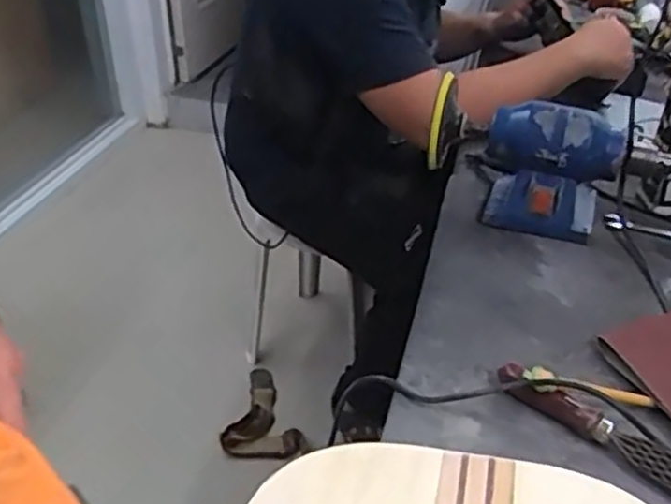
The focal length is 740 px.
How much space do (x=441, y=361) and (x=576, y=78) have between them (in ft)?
2.72

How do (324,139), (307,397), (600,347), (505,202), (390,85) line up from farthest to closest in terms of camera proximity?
1. (307,397)
2. (324,139)
3. (390,85)
4. (505,202)
5. (600,347)

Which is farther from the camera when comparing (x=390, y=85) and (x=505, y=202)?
(x=390, y=85)

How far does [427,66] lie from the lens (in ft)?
3.85

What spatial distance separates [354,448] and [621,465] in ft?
0.77

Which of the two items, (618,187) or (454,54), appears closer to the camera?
(618,187)

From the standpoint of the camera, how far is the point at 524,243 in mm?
927

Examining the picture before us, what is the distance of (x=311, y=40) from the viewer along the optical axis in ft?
3.97

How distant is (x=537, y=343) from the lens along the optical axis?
0.74 meters

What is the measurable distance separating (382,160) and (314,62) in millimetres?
189

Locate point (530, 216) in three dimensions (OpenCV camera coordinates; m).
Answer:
(0.253, -0.046, 0.944)

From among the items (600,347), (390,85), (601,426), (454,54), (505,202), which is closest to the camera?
(601,426)

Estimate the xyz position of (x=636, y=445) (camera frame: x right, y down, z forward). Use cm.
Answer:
(26.2, 16.7, 60.4)

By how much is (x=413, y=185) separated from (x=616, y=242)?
0.41 metres

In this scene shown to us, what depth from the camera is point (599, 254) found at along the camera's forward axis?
0.92 m

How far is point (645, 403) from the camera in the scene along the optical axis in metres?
0.65

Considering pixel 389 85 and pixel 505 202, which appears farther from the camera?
pixel 389 85

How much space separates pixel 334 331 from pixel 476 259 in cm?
110.4

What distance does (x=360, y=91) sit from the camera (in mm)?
1210

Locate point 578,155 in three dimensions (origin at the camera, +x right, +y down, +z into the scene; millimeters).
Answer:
(301, -119, 897)

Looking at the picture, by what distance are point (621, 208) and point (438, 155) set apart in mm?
295

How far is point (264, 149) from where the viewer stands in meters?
1.39

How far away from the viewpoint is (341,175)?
131.3cm
